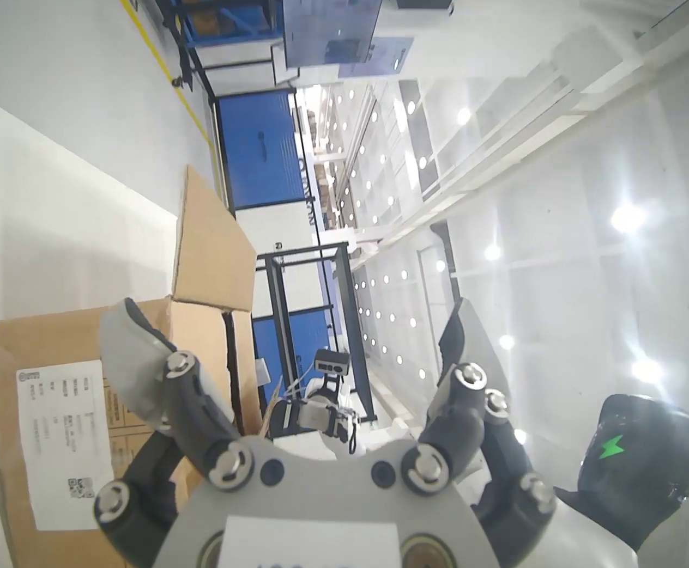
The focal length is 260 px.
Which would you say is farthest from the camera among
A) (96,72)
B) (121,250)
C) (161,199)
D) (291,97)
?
(291,97)

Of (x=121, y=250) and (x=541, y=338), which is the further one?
(x=541, y=338)

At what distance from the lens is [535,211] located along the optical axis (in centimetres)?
448.9

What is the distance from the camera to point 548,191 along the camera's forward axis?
438.9 centimetres

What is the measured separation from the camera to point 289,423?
1.418ft

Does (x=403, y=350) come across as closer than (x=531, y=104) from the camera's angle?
No

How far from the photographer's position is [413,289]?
19.621ft

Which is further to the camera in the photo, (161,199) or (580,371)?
(580,371)

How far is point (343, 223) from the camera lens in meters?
5.83

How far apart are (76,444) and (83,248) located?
24.2 cm

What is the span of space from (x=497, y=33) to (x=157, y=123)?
355.4 centimetres

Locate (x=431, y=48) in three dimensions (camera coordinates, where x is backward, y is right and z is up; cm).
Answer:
(-284.5, 96.8, 260.6)

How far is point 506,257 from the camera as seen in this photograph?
4.70 metres

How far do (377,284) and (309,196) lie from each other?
3.79 m

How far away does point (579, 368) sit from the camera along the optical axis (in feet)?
12.25

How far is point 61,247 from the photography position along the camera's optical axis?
0.841 feet

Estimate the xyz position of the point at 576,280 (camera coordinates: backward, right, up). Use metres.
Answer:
(-3.966, 3.507, 0.060)

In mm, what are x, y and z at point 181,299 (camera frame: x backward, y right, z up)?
(-208, -136, -13)

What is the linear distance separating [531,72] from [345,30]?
304.8 centimetres

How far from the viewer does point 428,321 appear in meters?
5.75

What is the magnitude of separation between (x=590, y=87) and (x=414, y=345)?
5.09 meters

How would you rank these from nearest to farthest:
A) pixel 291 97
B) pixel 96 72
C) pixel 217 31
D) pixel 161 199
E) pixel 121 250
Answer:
pixel 121 250 < pixel 96 72 < pixel 161 199 < pixel 217 31 < pixel 291 97

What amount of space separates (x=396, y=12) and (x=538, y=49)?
1.89 meters
